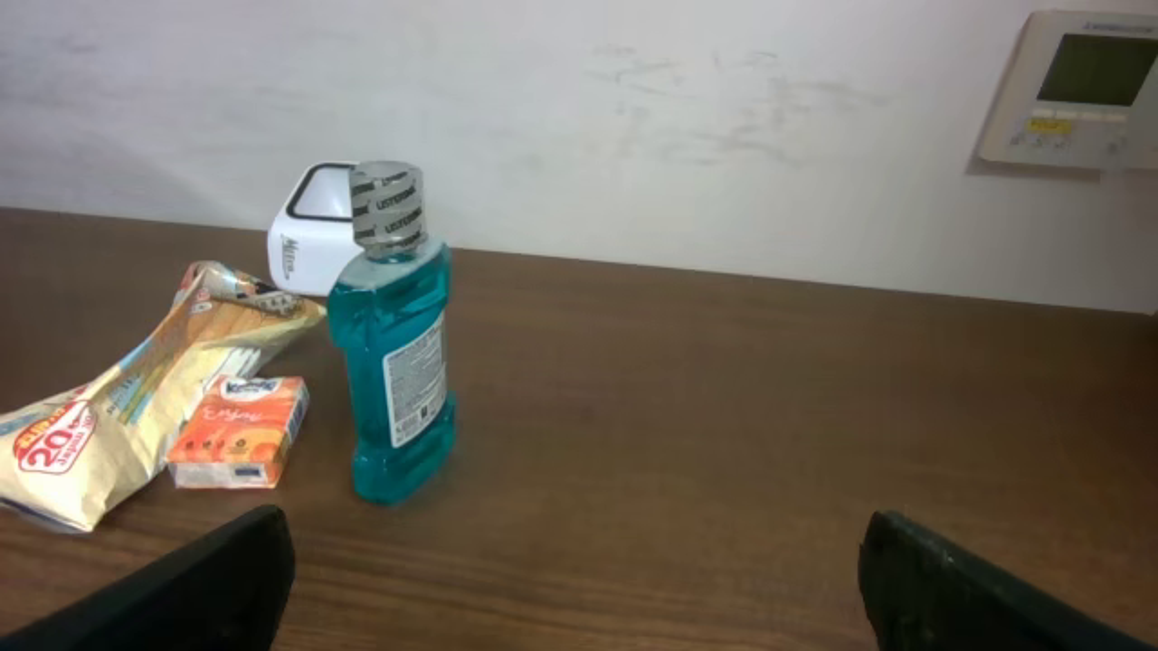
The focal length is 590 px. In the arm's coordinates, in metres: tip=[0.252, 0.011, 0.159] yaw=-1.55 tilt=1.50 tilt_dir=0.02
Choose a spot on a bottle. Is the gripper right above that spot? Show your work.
Bottle: pixel (391, 290)
Going straight down, the gripper lands: below the image
Offset right in the image ≈ -0.080 m
Offset up in the image ≈ 0.171 m
Image right, in the arm's axes = (cos(yaw), sin(yaw)) = (cos(-1.55), sin(-1.55)) = (0.021, -1.000)
Image up, in the arm's axes = (-sin(yaw), cos(yaw)) = (1.000, 0.021)
Move = offset right × image right + offset up × image up = -0.080 × (0.021, -1.000) + 0.171 × (1.000, 0.021) = (0.169, 0.084) m
Target = tip + move = (0.252, 0.011) + (0.169, 0.084) = (0.421, 0.095) m
Length of the move = √(0.169² + 0.084²) = 0.189 m
Lined up (within 0.02 m)? 0.189 ≥ 0.02, so no
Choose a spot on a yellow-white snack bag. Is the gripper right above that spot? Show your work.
Yellow-white snack bag: pixel (85, 440)
Going straight down, the gripper lands: below the image
Offset right in the image ≈ -0.235 m
Offset up in the image ≈ 0.155 m
Image right, in the arm's axes = (cos(yaw), sin(yaw)) = (cos(-1.55), sin(-1.55)) = (0.021, -1.000)
Image up, in the arm's axes = (-sin(yaw), cos(yaw)) = (1.000, 0.021)
Move = offset right × image right + offset up × image up = -0.235 × (0.021, -1.000) + 0.155 × (1.000, 0.021) = (0.150, 0.238) m
Target = tip + move = (0.252, 0.011) + (0.150, 0.238) = (0.402, 0.249) m
Length of the move = √(0.150² + 0.238²) = 0.281 m
Lined up (within 0.02 m)? 0.281 ≥ 0.02, so no
